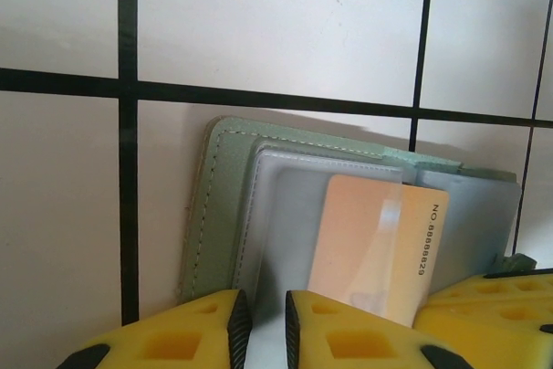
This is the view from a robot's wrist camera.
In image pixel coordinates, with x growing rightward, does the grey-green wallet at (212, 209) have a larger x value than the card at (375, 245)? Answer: no
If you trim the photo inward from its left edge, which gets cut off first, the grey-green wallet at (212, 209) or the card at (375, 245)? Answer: the grey-green wallet
